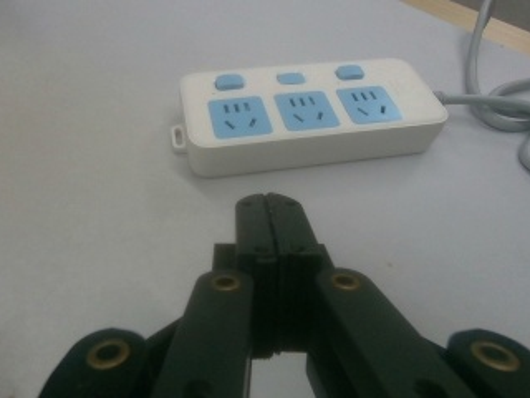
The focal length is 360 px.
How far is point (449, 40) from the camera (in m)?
0.34
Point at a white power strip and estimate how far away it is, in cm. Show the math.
Pixel: (298, 115)
Endpoints: (172, 128), (437, 101)
Size in the image = √((437 - 172)² + (128 - 101)²) = 266 px
Actual size ≈ 17.5 cm
Depth = focal length · actual size / size in the image = 360 · 17.5 / 266 = 23.7 cm
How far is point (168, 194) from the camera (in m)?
0.22
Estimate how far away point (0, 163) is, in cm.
22.5
